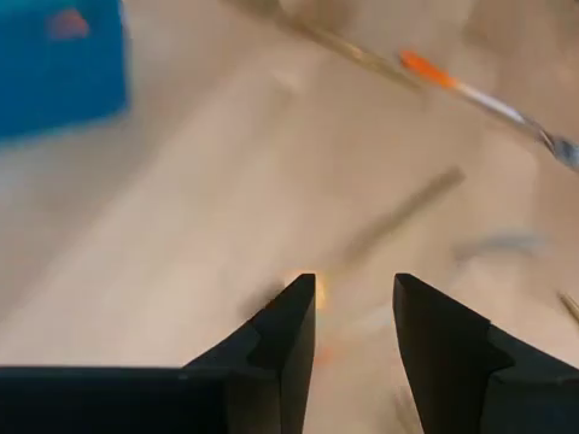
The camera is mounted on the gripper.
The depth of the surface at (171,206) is 22.6 cm.
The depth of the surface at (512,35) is 36.7 cm.
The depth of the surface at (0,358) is 17.8 cm.
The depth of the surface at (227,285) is 20.8 cm.
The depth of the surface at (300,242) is 22.6 cm.
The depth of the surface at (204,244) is 21.7 cm.
